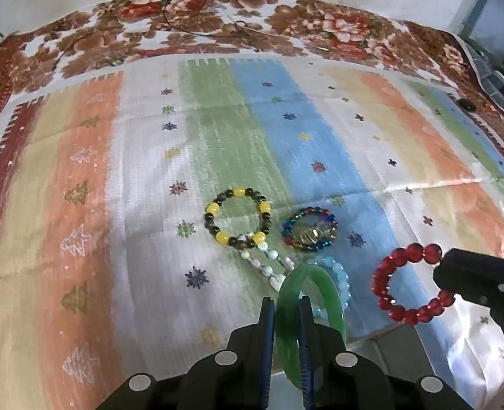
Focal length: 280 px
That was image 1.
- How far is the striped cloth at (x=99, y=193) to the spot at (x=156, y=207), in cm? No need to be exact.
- 8cm
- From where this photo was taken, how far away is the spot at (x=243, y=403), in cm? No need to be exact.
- 6cm
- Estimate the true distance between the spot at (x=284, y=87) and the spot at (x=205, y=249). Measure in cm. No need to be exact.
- 37cm
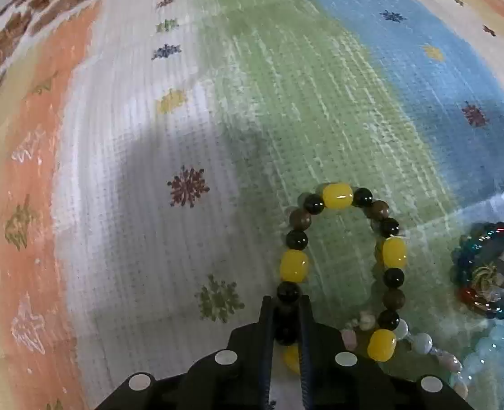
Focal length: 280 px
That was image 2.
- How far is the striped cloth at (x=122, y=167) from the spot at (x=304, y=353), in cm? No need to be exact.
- 13cm
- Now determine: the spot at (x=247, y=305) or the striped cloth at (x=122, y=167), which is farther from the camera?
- The striped cloth at (x=122, y=167)
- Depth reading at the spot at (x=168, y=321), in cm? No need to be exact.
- 11cm
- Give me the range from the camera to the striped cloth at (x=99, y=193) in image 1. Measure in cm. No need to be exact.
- 31cm
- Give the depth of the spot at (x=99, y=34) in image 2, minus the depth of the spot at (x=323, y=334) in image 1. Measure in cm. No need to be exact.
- 13cm
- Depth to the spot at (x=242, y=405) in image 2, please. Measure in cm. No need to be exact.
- 6cm
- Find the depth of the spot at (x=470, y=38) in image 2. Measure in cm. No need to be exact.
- 17cm
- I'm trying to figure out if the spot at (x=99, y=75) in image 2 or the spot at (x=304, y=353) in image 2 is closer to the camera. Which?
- The spot at (x=304, y=353) in image 2
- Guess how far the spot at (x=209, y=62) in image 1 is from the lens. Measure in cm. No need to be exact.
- 53cm
